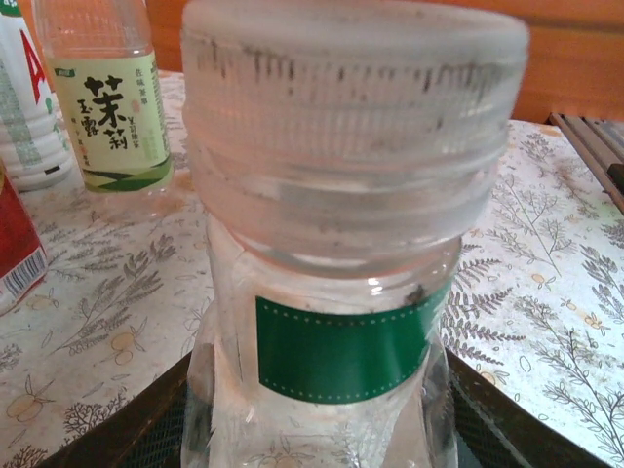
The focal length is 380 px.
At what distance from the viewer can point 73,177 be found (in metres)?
0.336

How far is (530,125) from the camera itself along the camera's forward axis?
0.542 meters

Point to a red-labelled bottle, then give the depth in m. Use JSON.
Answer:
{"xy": [15, 249], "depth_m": 0.205}

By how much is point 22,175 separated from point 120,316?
0.181 m

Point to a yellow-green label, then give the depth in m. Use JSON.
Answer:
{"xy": [108, 97], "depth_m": 0.230}

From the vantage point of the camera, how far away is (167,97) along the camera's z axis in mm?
543

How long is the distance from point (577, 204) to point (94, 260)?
41.0 cm

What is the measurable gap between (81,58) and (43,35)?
2.2cm

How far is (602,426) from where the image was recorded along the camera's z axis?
17.6cm

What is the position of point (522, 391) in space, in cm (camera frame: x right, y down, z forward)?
(10.5, 7.9, 18.8)

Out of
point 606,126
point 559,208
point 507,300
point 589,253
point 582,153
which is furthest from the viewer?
point 606,126

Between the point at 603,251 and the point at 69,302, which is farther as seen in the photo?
the point at 603,251

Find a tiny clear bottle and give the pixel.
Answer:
(331,341)

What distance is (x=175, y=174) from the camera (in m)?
0.354

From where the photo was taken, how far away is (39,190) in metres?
0.317

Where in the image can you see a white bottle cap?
[351, 117]

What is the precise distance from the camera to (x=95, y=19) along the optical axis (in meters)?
0.210

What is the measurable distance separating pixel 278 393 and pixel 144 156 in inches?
9.33

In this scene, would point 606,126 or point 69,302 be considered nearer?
point 69,302

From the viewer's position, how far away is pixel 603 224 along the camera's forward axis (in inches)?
12.86

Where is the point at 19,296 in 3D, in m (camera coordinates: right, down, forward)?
(-0.165, 0.036, 0.211)
